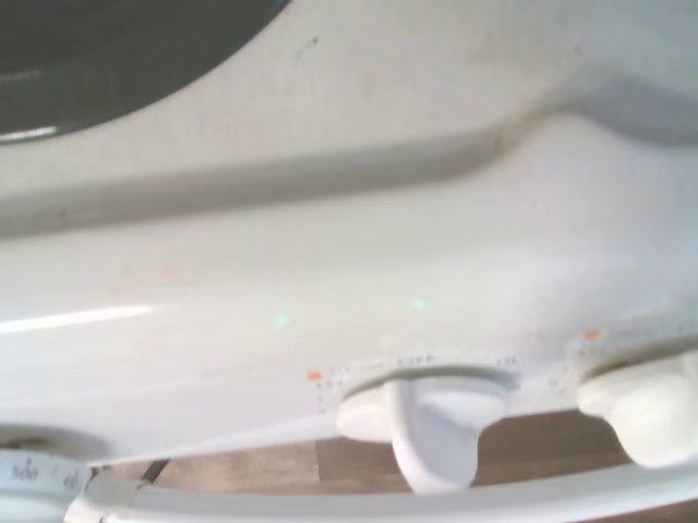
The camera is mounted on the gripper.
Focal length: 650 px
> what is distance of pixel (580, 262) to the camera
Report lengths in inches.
5.3
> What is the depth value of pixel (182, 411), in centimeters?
18.2
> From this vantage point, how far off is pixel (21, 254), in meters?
0.135
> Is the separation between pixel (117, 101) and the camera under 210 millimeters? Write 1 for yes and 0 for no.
1
